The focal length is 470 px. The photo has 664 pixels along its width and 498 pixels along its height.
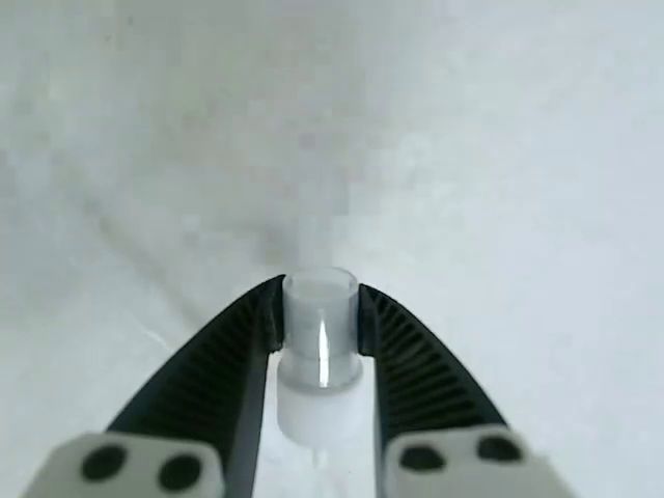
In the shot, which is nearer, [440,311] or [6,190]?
[6,190]

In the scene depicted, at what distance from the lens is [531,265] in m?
0.147

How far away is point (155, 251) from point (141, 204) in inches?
0.54

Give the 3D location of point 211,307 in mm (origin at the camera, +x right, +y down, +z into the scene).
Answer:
(-39, 17, 136)

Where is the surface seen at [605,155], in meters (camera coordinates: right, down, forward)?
(0.076, -0.027, 0.137)

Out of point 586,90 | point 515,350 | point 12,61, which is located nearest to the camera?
point 12,61

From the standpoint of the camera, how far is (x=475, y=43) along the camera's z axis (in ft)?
0.390

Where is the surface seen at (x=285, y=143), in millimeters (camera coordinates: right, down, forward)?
(-15, -27, 122)

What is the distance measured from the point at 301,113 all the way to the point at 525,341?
4.12 inches

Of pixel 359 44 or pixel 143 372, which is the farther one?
pixel 143 372

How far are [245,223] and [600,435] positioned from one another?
0.521 ft

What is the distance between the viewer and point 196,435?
0.084 m

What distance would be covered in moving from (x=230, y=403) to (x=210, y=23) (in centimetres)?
8.6

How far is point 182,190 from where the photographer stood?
0.404ft

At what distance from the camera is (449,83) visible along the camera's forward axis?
0.122 metres

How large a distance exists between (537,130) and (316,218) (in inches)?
2.60

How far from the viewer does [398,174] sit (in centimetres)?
12.9

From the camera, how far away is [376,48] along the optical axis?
0.380 feet

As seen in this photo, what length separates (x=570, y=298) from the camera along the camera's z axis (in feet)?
0.505

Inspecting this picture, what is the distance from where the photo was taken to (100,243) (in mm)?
128

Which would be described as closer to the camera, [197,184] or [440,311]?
[197,184]

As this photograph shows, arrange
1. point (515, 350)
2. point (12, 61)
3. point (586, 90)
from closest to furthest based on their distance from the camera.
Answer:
point (12, 61) < point (586, 90) < point (515, 350)

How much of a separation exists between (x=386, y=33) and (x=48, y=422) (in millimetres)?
151
